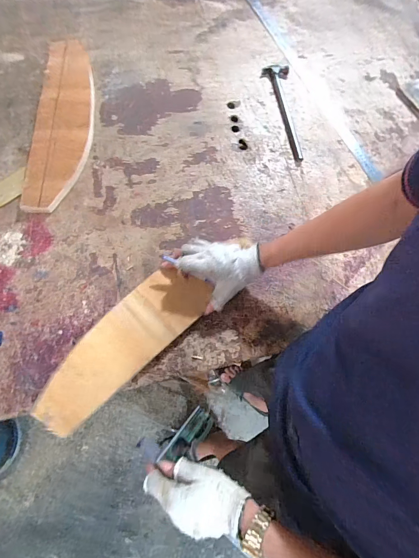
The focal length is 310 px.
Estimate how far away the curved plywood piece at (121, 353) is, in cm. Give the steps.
Edges: (38, 420), (196, 278)
Real size: about 37.7 cm
Size in the image = sqrt((196 - 38)^2 + (420 - 278)^2) = 212 px
Depth = focal length * real size / size in the image = 310 * 37.7 / 212 = 55.1 cm
